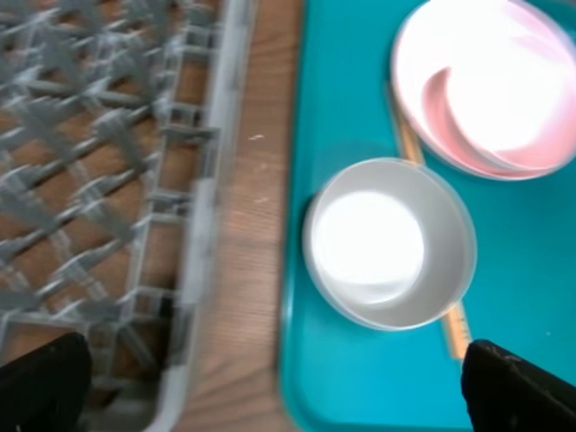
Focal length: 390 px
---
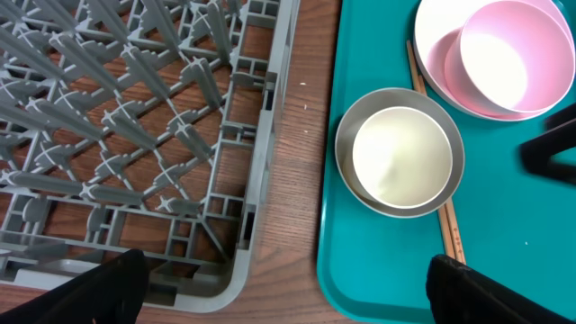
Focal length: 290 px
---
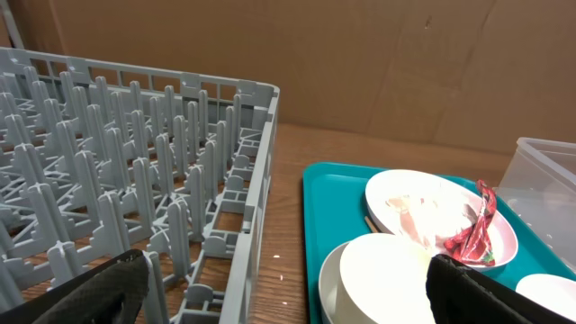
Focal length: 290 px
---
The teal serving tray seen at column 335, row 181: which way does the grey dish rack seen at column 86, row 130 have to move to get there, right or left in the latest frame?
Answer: Right
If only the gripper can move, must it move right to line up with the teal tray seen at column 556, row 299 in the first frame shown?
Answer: Yep
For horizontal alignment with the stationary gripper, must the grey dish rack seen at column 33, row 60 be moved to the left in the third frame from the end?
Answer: Nope
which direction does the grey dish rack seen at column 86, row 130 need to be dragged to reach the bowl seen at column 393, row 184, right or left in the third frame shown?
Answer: Right
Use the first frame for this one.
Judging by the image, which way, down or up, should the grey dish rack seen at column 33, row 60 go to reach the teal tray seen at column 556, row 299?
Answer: Down
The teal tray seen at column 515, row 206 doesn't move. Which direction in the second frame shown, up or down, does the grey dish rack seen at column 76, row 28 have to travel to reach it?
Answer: Down
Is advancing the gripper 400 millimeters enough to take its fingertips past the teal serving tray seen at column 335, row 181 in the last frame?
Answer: Yep
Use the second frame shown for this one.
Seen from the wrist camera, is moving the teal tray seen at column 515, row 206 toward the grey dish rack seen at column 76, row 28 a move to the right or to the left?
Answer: Left
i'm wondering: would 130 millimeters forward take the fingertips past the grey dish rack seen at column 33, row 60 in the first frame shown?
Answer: Nope
